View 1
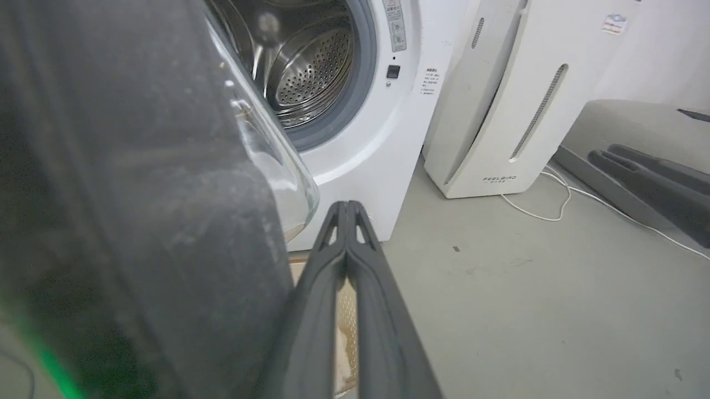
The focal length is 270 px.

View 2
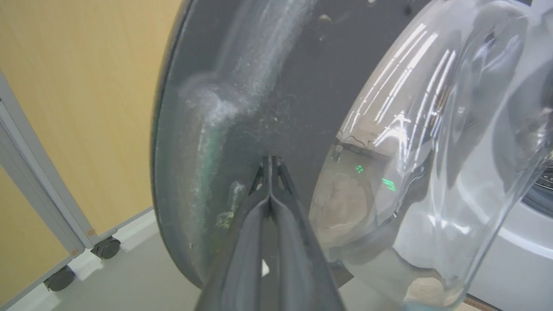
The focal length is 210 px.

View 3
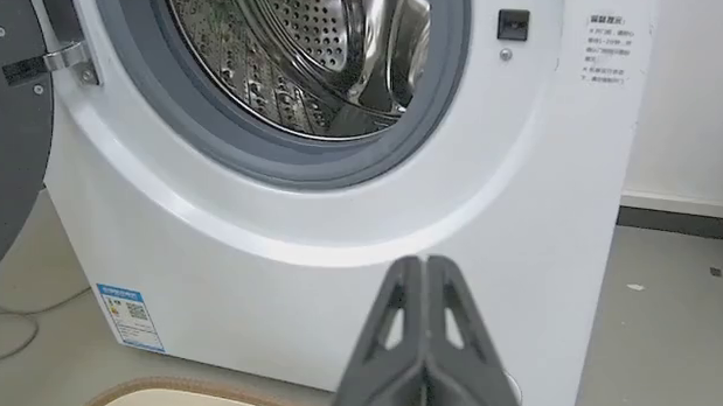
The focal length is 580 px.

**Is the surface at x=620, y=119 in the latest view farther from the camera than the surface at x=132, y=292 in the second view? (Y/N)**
N

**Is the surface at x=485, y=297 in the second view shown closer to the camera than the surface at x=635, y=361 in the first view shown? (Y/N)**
Y

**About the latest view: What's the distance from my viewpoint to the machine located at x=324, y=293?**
24.5 inches

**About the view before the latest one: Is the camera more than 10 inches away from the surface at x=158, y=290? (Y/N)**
Y

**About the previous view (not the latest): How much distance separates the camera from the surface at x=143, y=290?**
22.2 inches

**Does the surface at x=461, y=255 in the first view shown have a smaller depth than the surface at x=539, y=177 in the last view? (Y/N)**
N

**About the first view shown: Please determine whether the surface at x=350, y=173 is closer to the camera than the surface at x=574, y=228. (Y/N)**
Y

